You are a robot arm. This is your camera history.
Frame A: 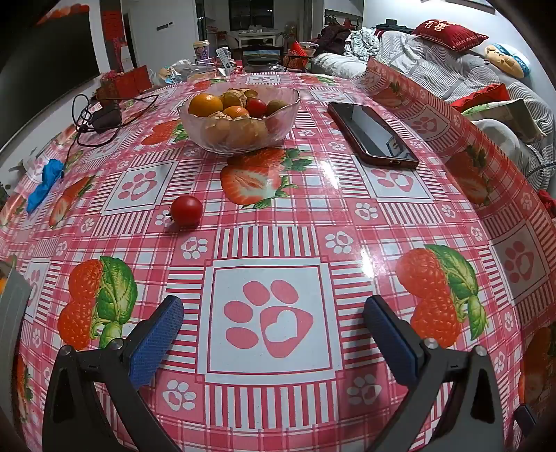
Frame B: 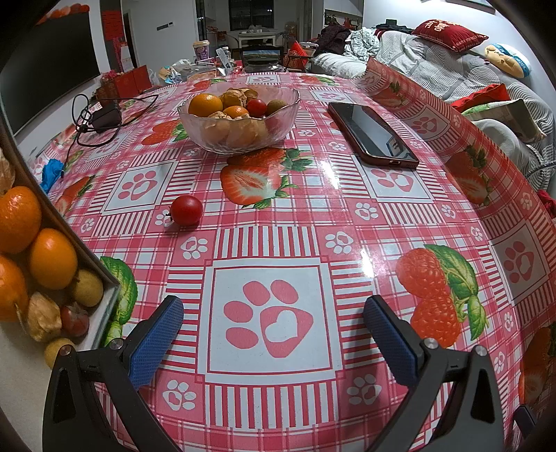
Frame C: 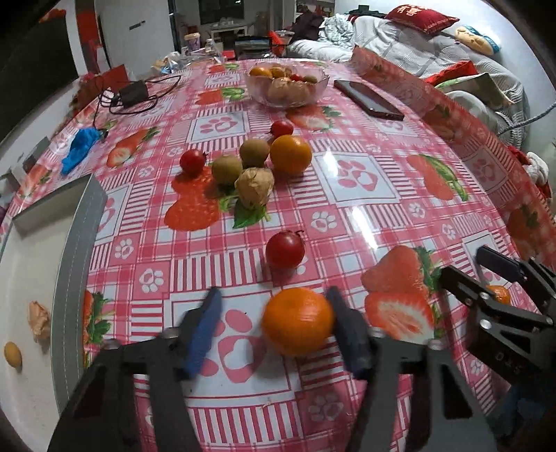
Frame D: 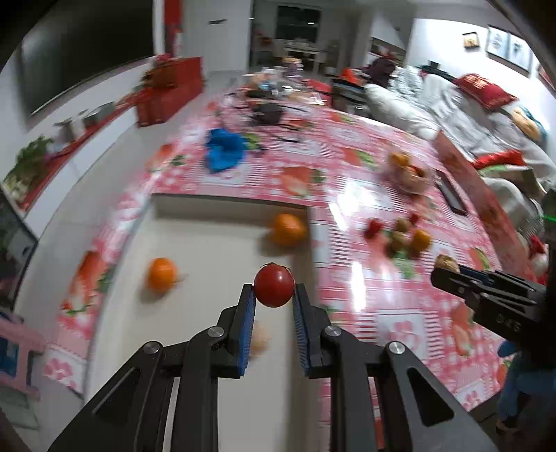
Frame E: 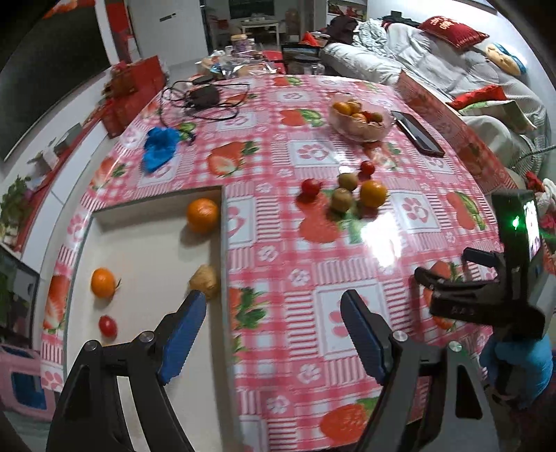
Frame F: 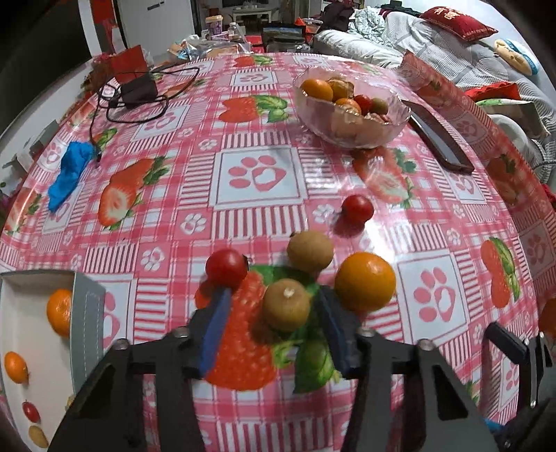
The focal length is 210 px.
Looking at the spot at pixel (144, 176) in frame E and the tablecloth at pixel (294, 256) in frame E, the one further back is the spot at pixel (144, 176) in frame E.
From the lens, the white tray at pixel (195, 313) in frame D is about 19.0 cm away.
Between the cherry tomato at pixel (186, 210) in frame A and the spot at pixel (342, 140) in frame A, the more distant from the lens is the spot at pixel (342, 140) in frame A.
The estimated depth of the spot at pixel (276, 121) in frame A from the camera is 16.6 cm.
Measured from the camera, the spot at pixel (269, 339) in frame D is 18.3 cm away.
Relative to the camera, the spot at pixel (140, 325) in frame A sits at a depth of 7.4 cm.
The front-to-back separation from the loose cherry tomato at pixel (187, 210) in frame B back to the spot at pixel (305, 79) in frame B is 25.5 cm.
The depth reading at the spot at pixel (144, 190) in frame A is 16.9 cm.
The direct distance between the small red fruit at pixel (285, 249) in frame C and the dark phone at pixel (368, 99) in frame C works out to 33.0 cm.
